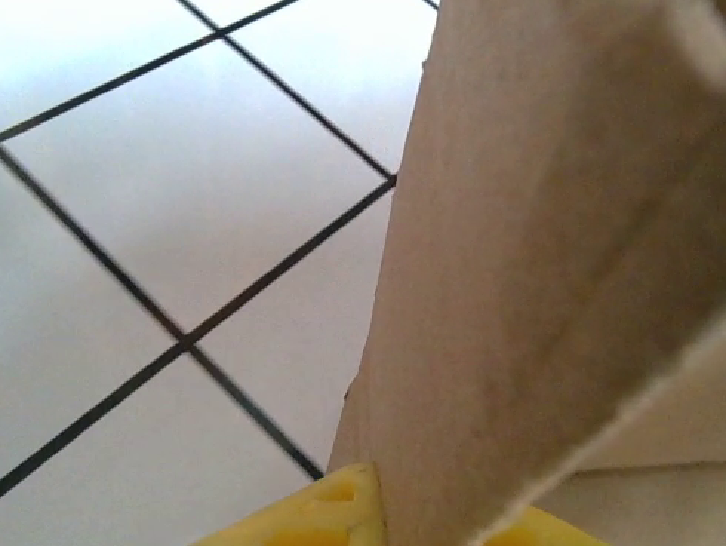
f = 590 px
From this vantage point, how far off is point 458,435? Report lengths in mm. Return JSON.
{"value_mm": 65}
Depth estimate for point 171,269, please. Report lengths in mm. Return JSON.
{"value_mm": 192}
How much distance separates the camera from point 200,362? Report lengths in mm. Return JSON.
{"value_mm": 179}
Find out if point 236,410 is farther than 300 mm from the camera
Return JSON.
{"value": false}
